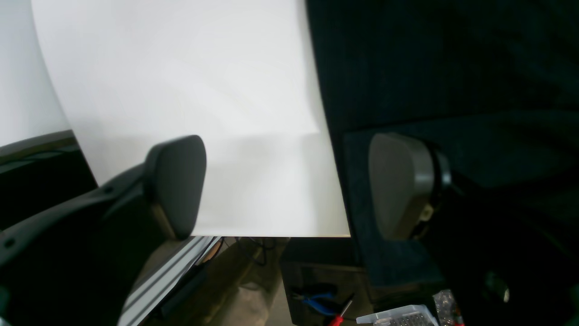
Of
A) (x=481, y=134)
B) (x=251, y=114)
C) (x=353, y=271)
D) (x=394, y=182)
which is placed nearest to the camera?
(x=394, y=182)

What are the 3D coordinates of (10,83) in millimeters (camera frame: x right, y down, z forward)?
(-414, -121, 348)

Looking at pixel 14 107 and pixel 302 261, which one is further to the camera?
pixel 302 261

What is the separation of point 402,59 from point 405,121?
1.49 inches

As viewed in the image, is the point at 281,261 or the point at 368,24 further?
the point at 281,261

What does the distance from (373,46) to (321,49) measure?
33 mm

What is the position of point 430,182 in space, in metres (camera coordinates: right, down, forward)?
(0.037, 0.004, 0.066)

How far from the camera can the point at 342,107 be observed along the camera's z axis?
6.74 inches

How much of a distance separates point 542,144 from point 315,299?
0.645 metres

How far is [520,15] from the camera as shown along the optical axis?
12.6 centimetres

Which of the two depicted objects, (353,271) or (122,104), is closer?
(122,104)

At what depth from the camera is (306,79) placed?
0.578 ft

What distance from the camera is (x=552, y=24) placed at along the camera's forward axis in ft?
0.407

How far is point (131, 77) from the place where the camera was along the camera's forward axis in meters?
0.239

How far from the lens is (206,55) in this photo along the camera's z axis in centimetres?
20.0

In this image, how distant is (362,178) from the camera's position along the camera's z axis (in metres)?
0.176

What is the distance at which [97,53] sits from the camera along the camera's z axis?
0.803ft

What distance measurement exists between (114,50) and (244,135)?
0.521ft

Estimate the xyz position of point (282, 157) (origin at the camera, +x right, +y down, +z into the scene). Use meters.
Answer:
(-0.009, -0.007, 0.204)

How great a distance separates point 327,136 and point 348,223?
0.225 ft

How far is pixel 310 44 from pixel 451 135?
0.109 metres

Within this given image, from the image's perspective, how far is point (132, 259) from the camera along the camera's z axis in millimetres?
69

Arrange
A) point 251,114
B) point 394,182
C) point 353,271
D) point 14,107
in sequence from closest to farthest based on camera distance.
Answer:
point 394,182
point 251,114
point 14,107
point 353,271
